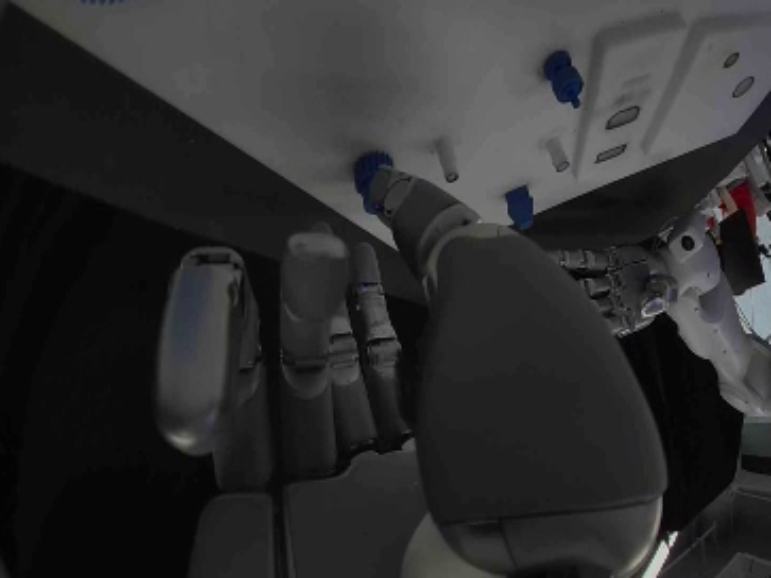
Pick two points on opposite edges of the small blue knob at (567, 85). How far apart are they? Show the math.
Physical size ≈ 2.3 cm
Opposite edges: (552, 54), (579, 107)
Apparent size = √((579 - 552)² + (107 - 54)²) = 59 px
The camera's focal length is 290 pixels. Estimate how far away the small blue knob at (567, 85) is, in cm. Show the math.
Distance = focal length · physical size / apparent size = 290 · 2.3 / 59 = 11.3 cm
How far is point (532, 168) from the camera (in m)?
0.191
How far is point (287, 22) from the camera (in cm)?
7.1
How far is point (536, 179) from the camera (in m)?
0.207
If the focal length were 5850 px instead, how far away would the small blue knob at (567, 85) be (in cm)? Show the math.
Distance = focal length · physical size / apparent size = 5850 · 2.3 / 59 = 228.1 cm
